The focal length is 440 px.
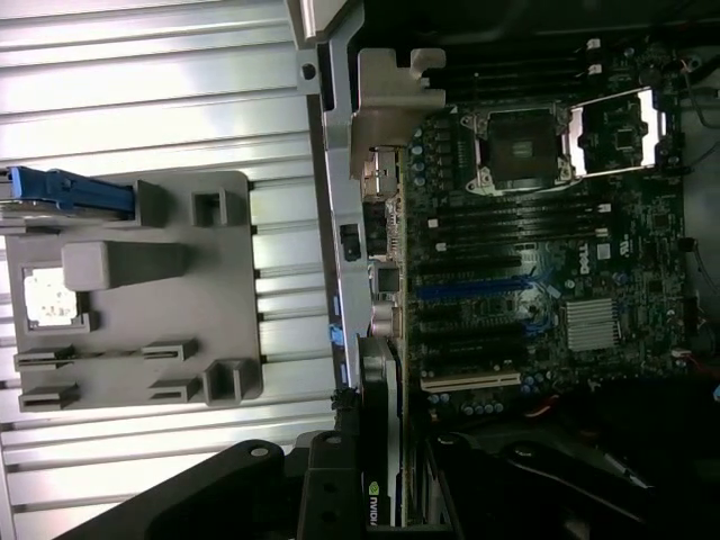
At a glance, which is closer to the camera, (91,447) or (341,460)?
(341,460)

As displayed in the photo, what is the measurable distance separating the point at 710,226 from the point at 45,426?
647 millimetres

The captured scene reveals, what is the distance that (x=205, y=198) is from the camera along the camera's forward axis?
14.32 inches

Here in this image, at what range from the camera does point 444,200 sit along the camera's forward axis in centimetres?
38.3

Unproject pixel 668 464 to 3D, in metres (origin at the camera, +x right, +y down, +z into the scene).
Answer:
(0.202, 0.123, 0.285)

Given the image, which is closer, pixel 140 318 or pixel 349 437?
pixel 349 437

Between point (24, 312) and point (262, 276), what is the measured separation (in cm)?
21.4

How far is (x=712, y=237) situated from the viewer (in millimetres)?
404

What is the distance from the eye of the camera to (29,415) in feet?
1.352

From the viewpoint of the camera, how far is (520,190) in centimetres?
38.3

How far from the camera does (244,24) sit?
385 mm

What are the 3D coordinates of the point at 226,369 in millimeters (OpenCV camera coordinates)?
(-117, 83, 392)

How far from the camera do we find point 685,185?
397mm

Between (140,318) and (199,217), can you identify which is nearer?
(199,217)

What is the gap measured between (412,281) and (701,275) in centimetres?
26.0

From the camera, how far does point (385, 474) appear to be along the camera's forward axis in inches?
5.41

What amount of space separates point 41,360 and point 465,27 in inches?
17.68

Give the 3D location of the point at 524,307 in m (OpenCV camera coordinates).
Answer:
(0.147, 0.028, 0.392)

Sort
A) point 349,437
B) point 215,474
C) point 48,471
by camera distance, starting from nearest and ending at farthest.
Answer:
point 215,474, point 349,437, point 48,471

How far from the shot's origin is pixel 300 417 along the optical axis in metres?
0.414

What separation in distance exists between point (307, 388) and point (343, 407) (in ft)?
0.929

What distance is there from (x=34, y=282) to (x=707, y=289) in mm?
595

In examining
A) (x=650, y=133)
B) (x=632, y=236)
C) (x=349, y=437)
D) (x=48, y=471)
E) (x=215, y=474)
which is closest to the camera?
(x=215, y=474)
